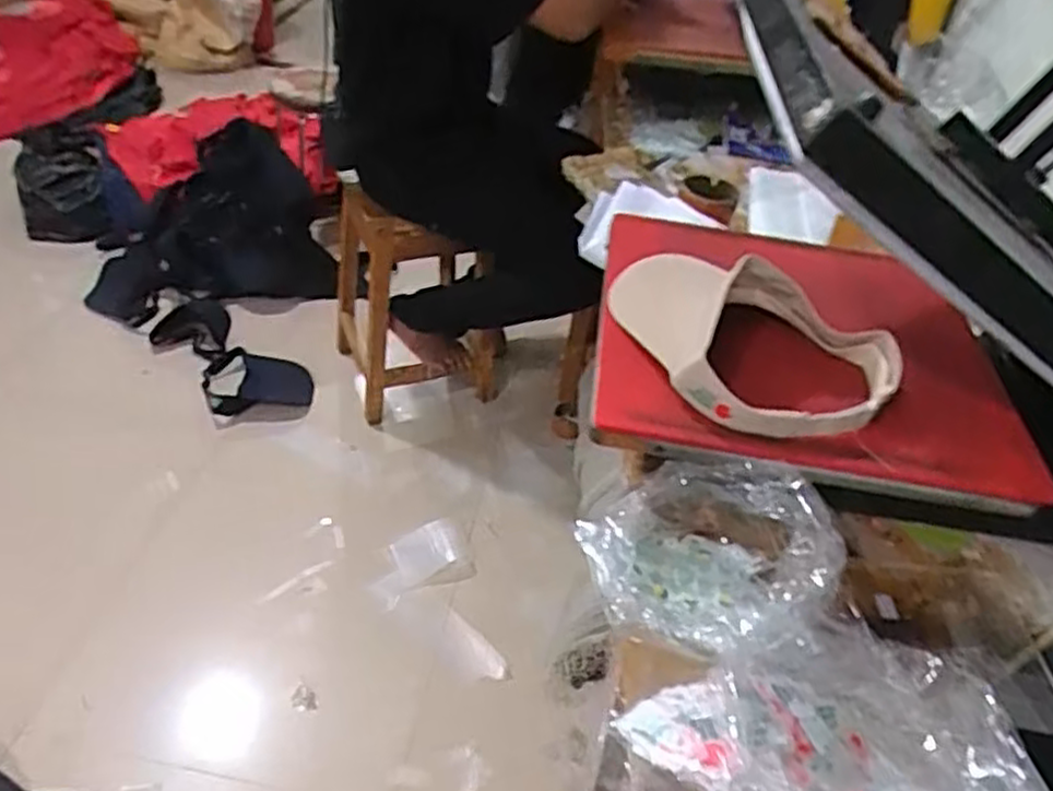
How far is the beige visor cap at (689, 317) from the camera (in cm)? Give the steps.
Edges: (622, 270), (874, 417)
Physical size: about 25.4 cm
Size in the image = sqrt((874 - 622)^2 + (417 - 270)^2) = 292 px
Focal length: about 800 px
Depth = focal length * physical size / size in the image = 800 * 25.4 / 292 = 69.6 cm
